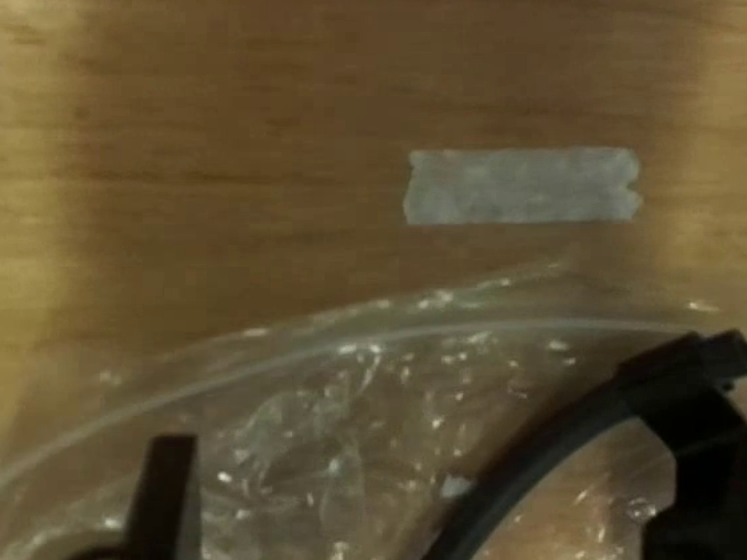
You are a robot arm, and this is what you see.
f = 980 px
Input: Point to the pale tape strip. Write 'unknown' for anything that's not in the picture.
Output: (522, 187)
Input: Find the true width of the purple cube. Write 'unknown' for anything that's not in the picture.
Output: unknown
